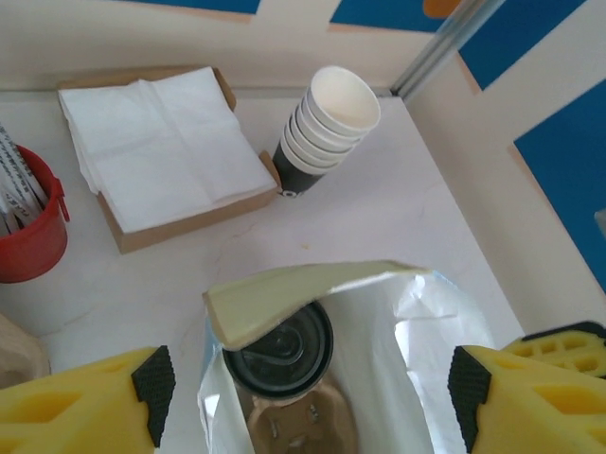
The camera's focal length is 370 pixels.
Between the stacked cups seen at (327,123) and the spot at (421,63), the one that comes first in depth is the stacked cups seen at (327,123).
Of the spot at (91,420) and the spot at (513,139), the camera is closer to the spot at (91,420).
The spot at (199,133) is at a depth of 49.1 cm.
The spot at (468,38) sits 68.6 cm from the camera.
